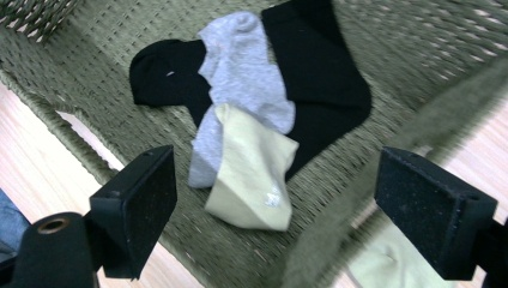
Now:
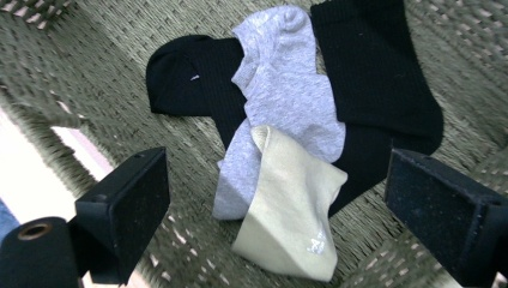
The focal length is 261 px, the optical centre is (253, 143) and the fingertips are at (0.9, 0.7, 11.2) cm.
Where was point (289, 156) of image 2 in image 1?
[245, 126]
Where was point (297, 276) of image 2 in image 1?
[260, 228]
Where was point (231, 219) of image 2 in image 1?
[204, 186]
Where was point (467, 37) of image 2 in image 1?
[381, 28]
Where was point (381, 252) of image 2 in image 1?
[332, 207]
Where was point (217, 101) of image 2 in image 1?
[188, 91]
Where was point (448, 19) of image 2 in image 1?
[367, 15]
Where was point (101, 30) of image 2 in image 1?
[90, 41]
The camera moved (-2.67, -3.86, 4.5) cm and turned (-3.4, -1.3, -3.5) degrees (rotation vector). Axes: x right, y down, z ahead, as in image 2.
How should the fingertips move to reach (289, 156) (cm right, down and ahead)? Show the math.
In image 1: (245, 126)
Lens distortion: small
With the camera's turn undone = (245, 126) rotated by (3.4, 1.3, 3.5) degrees = (252, 110)
Parallax in y = 110 - 156 = -46 px
Pixels from centre = 110 - 143 = -33 px
Depth = (focal length * move down - pixels from centre * move ahead) / parallax = (261 * (-3.86) - (-33) * 4.5) / (-46) = (-1007.46 - (-148.5)) / (-46) = -858.96 / (-46) = 18.7 cm
Right of the camera = (x - centre x) * depth / focal length = (289 - 253) * 18.7 / 261 = 2.6 cm
Down from the camera = (y - centre y) * depth / focal length = (156 - 143) * 18.7 / 261 = 0.9 cm
From the fingertips = (right, down, depth) - fingertips = (2.6, 0.9, 18.7) - (0.9, 0.7, 11.2) = (1.7, 0.2, 7.5) cm
If I closed now, would that point be between the fingertips? no
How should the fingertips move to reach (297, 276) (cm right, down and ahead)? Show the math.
In image 1: (260, 228)
Lens distortion: small
With the camera's turn undone = (260, 228) rotated by (3.4, 1.3, 3.5) degrees = (261, 212)
Parallax in y = 212 - 276 = -64 px
Pixels from centre = 212 - 143 = 69 px
Depth = (focal length * move down - pixels from centre * move ahead) / parallax = (261 * (-3.86) - 69 * 4.5) / (-64) = (-1007.46 - 310.5) / (-64) = -1317.96 / (-64) = 20.6 cm
Right of the camera = (x - centre x) * depth / focal length = (297 - 253) * 20.6 / 261 = 3.5 cm
Down from the camera = (y - centre y) * depth / focal length = (276 - 143) * 20.6 / 261 = 10.5 cm
From the fingertips = (right, down, depth) - fingertips = (3.5, 10.5, 20.6) - (0.9, 0.7, 11.2) = (2.6, 9.8, 9.4) cm
If I closed now, would that point be between the fingertips? no
